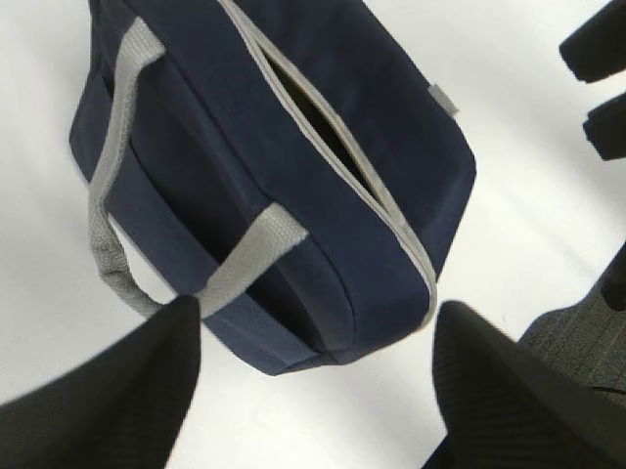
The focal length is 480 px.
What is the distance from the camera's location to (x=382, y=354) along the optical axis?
16.19 inches

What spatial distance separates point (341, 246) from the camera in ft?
0.643

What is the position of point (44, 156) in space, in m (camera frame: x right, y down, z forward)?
(-0.222, -0.051, 0.402)

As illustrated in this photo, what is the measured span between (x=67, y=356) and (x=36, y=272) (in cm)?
6.9

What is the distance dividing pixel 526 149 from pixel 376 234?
14.29 inches

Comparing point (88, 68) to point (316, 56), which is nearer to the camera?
point (316, 56)

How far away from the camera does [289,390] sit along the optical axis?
0.388 meters

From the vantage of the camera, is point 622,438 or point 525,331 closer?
point 622,438

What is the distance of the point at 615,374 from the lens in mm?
1331

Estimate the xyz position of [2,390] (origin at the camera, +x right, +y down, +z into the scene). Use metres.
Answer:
(-0.223, 0.124, 0.349)

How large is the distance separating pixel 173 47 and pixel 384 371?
0.313 metres

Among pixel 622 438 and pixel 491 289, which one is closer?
pixel 622 438

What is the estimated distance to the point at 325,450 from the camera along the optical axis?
1.249ft

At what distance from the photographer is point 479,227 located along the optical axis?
1.523 feet

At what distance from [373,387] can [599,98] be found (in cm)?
40.7

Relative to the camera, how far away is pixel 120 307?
1.249ft

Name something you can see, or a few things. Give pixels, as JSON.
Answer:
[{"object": "bag", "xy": [318, 308]}]

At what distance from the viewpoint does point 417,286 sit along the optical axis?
21.4 centimetres
